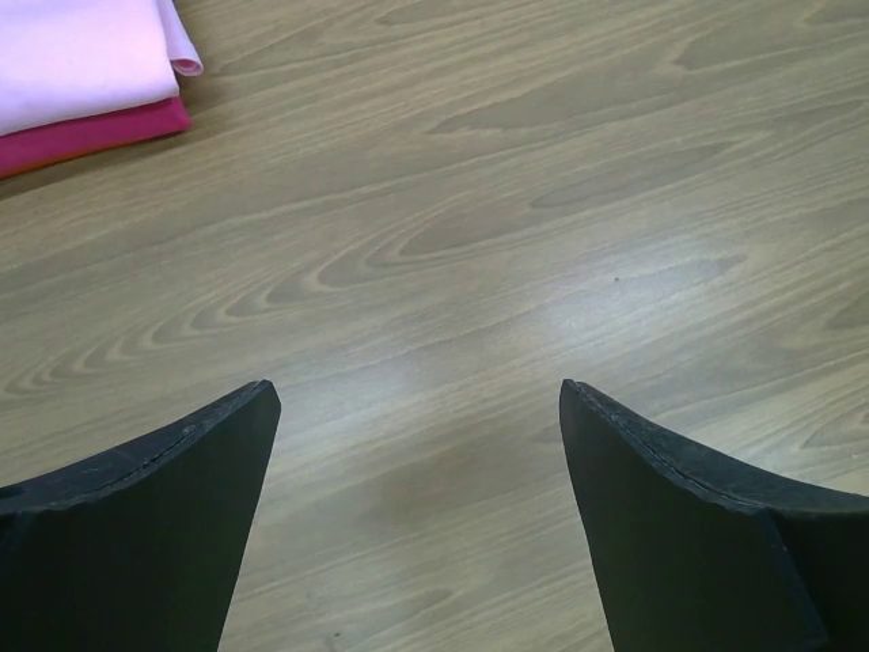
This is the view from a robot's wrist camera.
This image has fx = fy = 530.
The approach-axis offset between the TCP and the pink t-shirt at <75, 56> is 22cm.
Horizontally, the pink t-shirt at <75, 56> is offset from the gripper to the left.
